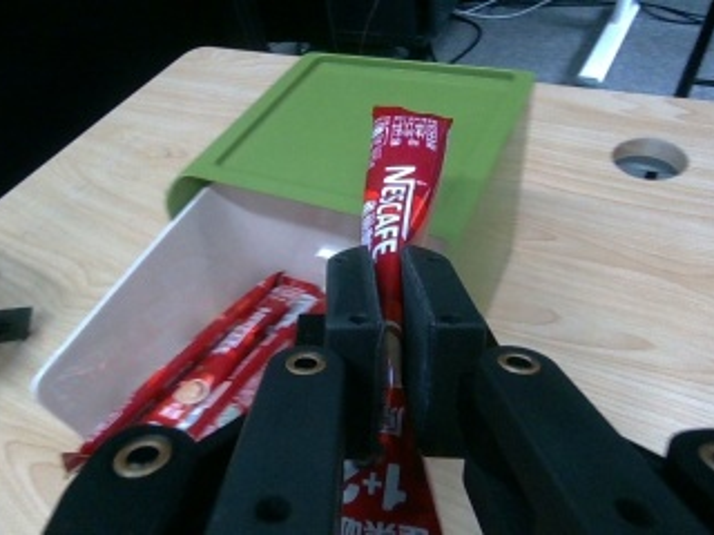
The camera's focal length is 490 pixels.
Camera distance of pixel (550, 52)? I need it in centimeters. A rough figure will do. I'd say 165 cm.
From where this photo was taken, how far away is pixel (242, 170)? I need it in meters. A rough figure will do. Somewhere near 0.23 m.
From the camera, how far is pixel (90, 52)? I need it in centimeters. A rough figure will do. Close to 89 cm.
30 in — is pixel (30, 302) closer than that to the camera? yes
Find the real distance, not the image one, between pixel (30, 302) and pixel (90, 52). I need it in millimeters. Around 712 mm, point to point.
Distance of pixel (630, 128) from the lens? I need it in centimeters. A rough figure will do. Roughly 40 cm from the viewpoint.
